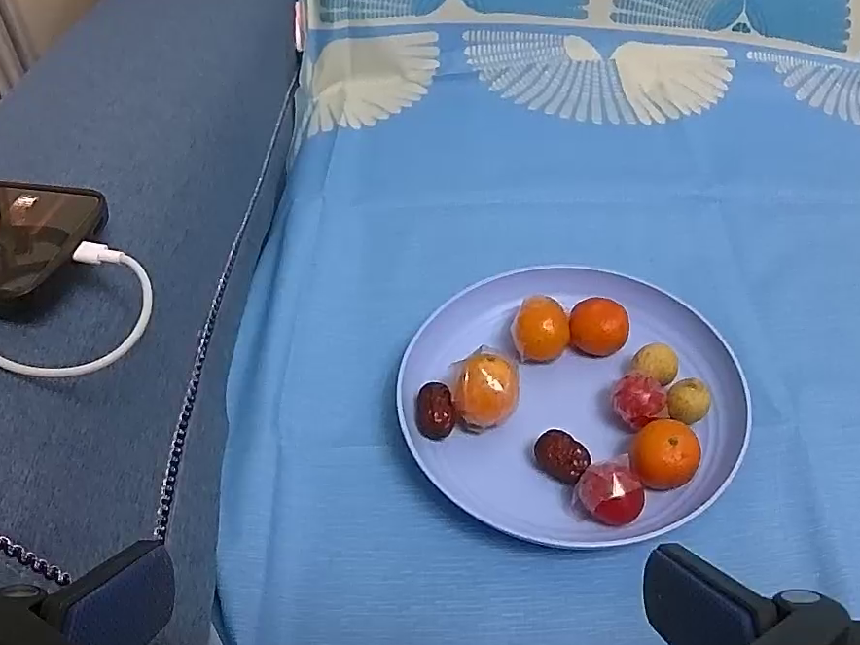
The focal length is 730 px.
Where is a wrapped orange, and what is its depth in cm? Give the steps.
Pixel: (487, 388)
Edges: (486, 352), (486, 428)
Size in the image = 428 - 352 = 76 px
Real size ≈ 4.1 cm
Distance = focal length × real size / size in the image = 730 × 4.1 / 76 = 39.4 cm
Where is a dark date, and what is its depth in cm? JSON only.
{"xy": [437, 410], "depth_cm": 39.3}
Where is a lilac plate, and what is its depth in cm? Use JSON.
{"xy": [722, 362], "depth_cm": 40.0}
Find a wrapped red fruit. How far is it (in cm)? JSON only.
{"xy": [611, 491], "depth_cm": 34.7}
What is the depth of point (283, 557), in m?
0.360
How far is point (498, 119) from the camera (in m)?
0.620
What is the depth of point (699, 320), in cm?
41.8
